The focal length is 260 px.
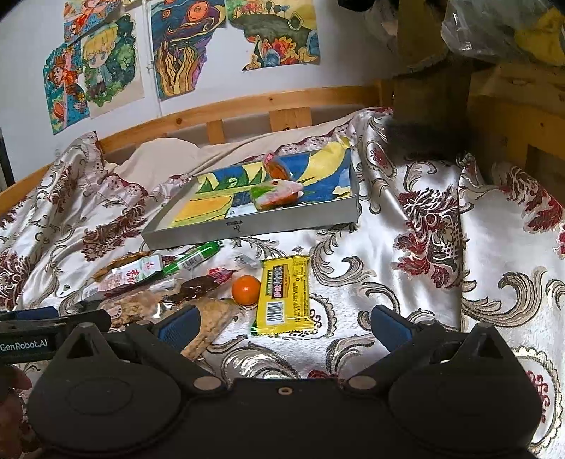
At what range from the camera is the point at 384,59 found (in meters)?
0.637

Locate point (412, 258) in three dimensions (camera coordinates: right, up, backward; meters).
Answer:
(0.140, -0.016, -0.270)

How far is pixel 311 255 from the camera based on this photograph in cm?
32.0

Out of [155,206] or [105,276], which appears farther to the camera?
[155,206]

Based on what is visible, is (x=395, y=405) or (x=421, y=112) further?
(x=421, y=112)

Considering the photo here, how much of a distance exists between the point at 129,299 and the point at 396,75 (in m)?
0.489

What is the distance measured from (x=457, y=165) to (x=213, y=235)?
15.46 inches

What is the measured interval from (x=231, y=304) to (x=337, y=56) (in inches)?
30.30

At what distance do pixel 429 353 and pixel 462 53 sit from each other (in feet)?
1.076

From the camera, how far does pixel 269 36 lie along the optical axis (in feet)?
2.021

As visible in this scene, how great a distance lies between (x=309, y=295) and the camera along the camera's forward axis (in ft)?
0.884

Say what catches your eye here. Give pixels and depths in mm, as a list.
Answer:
- green stick (192, 259): 329 mm
- shallow grey tray (247, 226): 361 mm
- glossy floral cloth (441, 247): 270 mm
- yellow bar (284, 294): 265 mm
- small orange ball (246, 289): 280 mm
- orange jelly pack (279, 169): 436 mm

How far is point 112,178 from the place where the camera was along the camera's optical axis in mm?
586

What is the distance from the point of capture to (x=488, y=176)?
30.2cm

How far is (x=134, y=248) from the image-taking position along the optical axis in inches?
17.05

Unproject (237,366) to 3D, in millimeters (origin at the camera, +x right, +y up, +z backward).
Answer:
(-40, -101, -199)

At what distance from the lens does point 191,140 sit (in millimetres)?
730

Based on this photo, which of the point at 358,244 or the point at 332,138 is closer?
the point at 358,244
